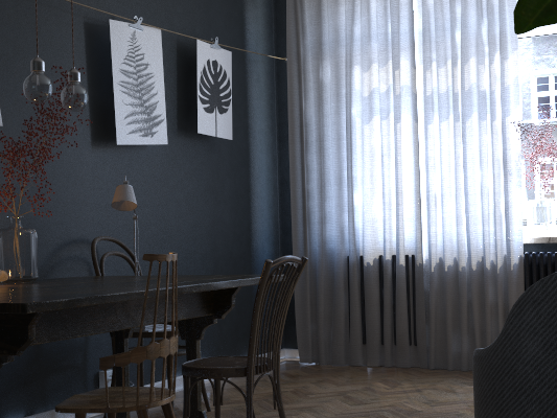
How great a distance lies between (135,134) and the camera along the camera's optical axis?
5.07 meters

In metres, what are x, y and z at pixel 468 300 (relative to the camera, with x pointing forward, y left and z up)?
(5.84, -1.21, -0.58)

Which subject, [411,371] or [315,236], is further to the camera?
[315,236]

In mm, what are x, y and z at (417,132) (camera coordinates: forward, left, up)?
(5982, -901, 497)

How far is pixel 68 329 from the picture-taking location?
10.5 feet

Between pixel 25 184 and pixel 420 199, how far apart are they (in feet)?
9.15

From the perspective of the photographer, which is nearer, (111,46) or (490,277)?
(111,46)

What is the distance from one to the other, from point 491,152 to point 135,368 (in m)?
2.54

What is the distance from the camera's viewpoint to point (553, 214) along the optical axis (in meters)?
5.79

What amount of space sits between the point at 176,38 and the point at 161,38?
0.31 metres

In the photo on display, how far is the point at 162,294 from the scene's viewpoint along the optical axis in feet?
10.7

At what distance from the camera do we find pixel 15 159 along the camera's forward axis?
13.2 feet

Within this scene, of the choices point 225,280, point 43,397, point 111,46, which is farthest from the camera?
point 111,46

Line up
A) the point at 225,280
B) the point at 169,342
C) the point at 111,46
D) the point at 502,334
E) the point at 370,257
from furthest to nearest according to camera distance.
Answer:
the point at 370,257, the point at 111,46, the point at 225,280, the point at 169,342, the point at 502,334

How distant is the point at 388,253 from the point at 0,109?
9.12 feet

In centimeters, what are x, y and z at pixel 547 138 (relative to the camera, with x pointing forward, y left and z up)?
(600, -175, 46)

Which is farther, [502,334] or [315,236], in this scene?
[315,236]

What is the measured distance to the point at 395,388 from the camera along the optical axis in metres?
5.27

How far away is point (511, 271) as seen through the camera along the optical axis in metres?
5.67

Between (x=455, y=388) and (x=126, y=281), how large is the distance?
224cm

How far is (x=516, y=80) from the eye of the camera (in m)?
5.73

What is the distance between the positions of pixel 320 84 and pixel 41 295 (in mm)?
3653

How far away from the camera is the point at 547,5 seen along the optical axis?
512mm
